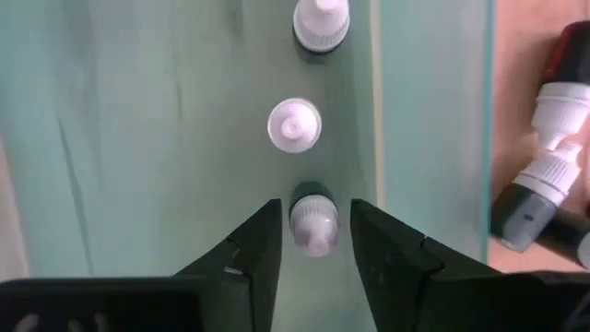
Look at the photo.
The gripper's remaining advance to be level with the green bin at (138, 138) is 0.032 metres.
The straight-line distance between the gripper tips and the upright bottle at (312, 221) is 0.015 metres.
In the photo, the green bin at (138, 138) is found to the left of the gripper.
